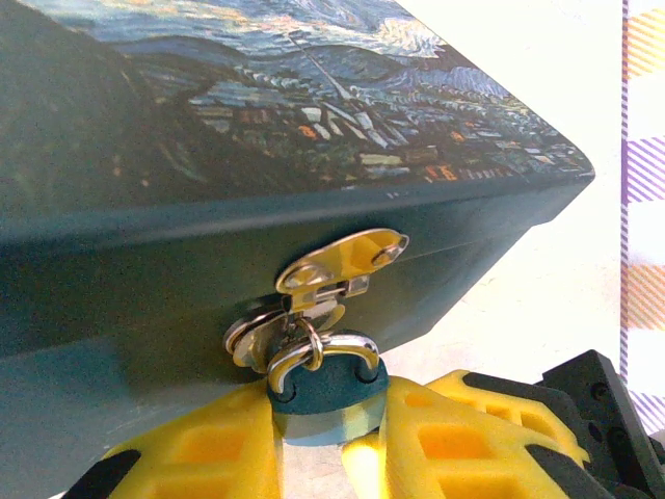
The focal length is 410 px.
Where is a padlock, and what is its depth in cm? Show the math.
Location: (328, 402)
Endpoints: (268, 386), (387, 386)
Span in pixels = 387 - 268 = 119 px
Physical span ~ 2.4 cm
Distance = focal length * physical span / span in pixels = 410 * 2.4 / 119 = 8.3 cm
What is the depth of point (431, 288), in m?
0.108
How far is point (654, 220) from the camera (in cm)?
54.9
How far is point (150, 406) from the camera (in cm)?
7.9
